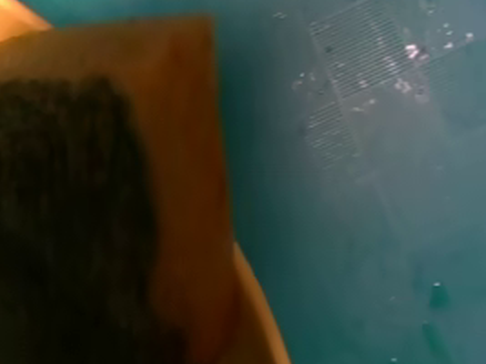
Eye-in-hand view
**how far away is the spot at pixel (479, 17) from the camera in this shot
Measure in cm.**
9.7 centimetres

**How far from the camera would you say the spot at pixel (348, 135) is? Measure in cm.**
9.7 centimetres

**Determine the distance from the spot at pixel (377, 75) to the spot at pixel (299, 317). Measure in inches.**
1.6 inches

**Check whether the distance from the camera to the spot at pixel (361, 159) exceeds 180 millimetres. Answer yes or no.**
no

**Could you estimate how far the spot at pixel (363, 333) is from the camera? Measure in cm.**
10.0 centimetres

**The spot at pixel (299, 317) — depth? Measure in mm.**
100 millimetres

